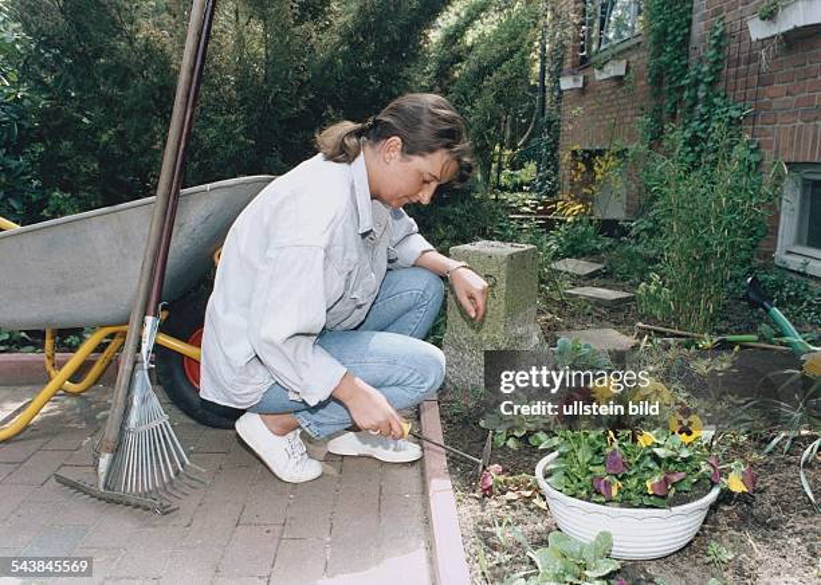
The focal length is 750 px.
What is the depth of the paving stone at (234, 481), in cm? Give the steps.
Edge pixels: (205, 476), (262, 476)
True size ≈ 19.9 cm
Size in the image = 262 - 205 = 57 px
Depth = focal length × true size / size in the image = 750 × 19.9 / 57 = 261.8 cm
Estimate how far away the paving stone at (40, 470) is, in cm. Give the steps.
Edge pixels: (0, 483), (71, 453)
True size ≈ 27.8 cm
Size in the image = √((71 - 0)² + (483 - 453)²) = 77 px
Depth = focal length × true size / size in the image = 750 × 27.8 / 77 = 270.8 cm
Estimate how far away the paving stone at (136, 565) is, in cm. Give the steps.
Edge pixels: (105, 577), (162, 577)
True size ≈ 15.8 cm
Size in the image = 162 - 105 = 57 px
Depth = focal length × true size / size in the image = 750 × 15.8 / 57 = 207.9 cm
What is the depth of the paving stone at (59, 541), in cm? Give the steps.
Edge pixels: (25, 554), (86, 528)
True size ≈ 19.4 cm
Size in the image = √((86 - 25)² + (554 - 528)²) = 66 px
Depth = focal length × true size / size in the image = 750 × 19.4 / 66 = 220.5 cm
